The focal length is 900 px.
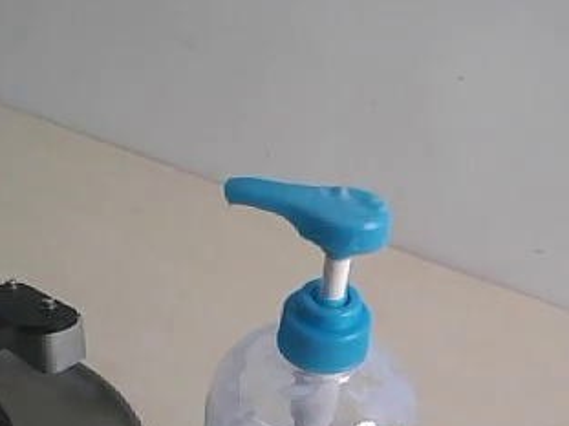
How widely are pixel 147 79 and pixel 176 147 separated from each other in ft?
0.216

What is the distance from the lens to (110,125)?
34.12 inches

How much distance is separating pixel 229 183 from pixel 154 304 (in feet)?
1.207

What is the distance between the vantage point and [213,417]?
1.194ft

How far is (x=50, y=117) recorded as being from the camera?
2.951 feet

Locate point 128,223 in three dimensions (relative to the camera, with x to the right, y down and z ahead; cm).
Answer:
(-12.9, 1.0, 76.5)

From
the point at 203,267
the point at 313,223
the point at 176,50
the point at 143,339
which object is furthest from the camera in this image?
the point at 176,50

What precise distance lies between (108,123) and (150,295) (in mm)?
241

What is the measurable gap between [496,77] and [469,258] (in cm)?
16.2

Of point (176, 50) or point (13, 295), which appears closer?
point (13, 295)

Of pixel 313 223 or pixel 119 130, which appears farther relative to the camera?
pixel 119 130

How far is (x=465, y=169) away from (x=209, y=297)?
0.224 metres

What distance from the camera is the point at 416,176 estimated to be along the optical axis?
0.731 m

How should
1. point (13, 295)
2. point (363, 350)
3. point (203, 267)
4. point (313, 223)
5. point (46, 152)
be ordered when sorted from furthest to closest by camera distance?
point (46, 152), point (203, 267), point (13, 295), point (363, 350), point (313, 223)

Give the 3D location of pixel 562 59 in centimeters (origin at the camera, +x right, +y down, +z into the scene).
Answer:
(19.5, -10.8, 62.8)

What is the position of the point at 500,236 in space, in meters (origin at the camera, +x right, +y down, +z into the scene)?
(0.174, 0.019, 0.718)

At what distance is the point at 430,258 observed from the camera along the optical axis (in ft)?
2.497

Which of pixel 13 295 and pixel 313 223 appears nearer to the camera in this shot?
pixel 313 223

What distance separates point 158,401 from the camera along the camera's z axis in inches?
23.33

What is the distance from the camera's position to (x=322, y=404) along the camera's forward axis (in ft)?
1.117

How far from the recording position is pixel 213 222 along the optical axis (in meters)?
0.781

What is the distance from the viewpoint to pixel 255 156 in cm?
80.2

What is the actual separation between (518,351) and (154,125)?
0.388m
